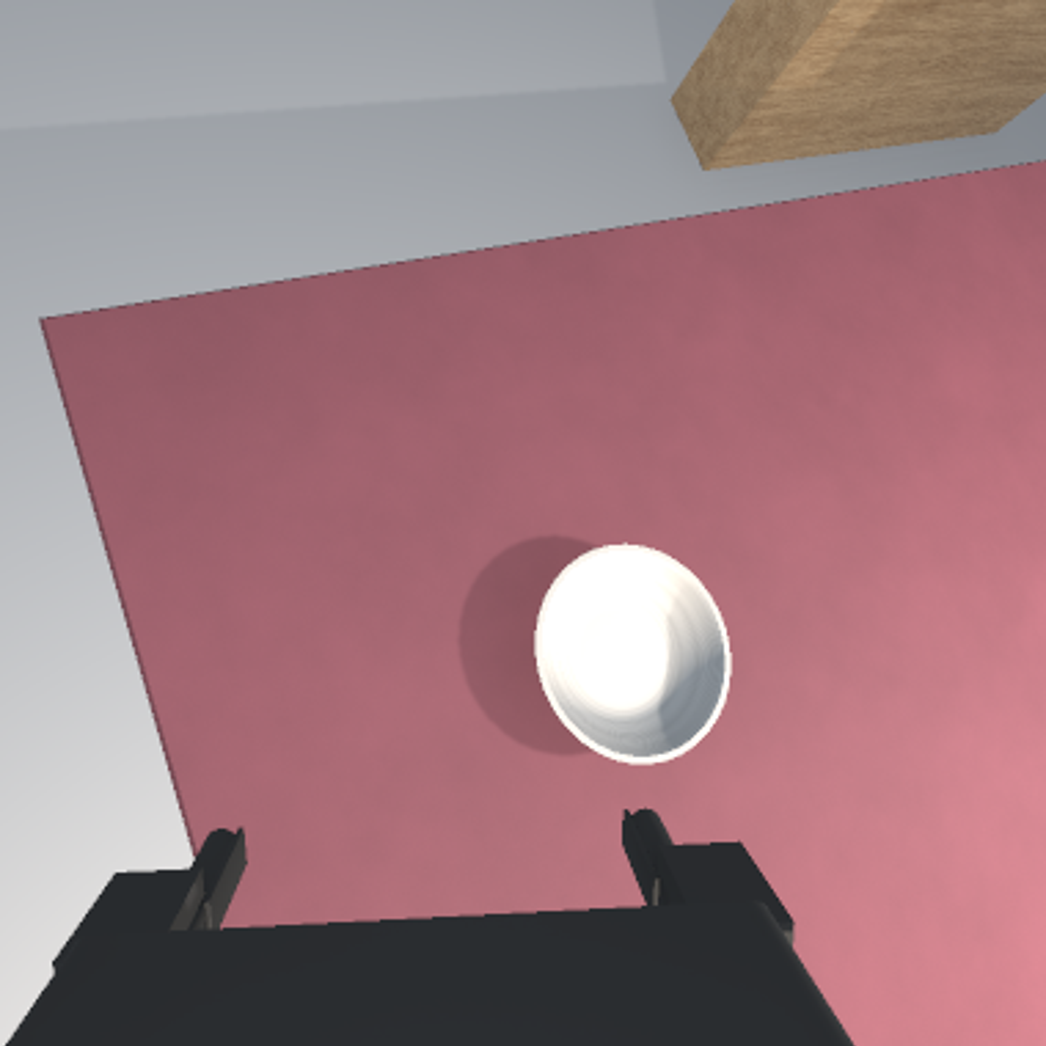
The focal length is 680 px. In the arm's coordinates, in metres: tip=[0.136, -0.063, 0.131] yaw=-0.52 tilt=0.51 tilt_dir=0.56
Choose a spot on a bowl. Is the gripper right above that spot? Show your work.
Bowl: at (634, 653)
Where the gripper would land: (372, 790)
Offset right in the picture ≈ 0.123 m
Offset up in the picture ≈ 0.052 m
Picture right, in the arm's axes = (cos(yaw), sin(yaw)) = (cos(-0.52), sin(-0.52)) = (0.868, -0.497)
Picture up, in the arm's axes = (-sin(yaw), cos(yaw)) = (0.497, 0.868)
Move = offset right · picture right + offset up · picture up = 0.123 · (0.868, -0.497) + 0.052 · (0.497, 0.868) = (0.133, -0.016) m
Goal = tip + move = (0.136, -0.063) + (0.133, -0.016) = (0.269, -0.079) m
Distance to move = √(0.133² + (-0.016)²) = 0.134 m
Lined up (within 0.02 m)? 0.134 ≥ 0.02, so no
